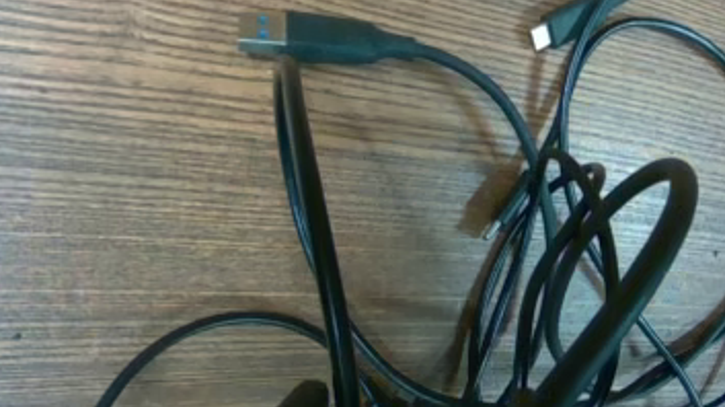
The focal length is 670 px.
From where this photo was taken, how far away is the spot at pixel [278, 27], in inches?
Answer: 7.5 in
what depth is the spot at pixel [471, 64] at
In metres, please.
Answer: 0.210 m
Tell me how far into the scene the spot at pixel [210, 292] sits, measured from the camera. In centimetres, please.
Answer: 19.7 cm
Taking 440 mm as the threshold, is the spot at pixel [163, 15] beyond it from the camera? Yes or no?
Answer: no
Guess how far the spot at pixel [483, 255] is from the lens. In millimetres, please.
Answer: 226 mm
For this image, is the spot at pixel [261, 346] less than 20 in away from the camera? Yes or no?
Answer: yes
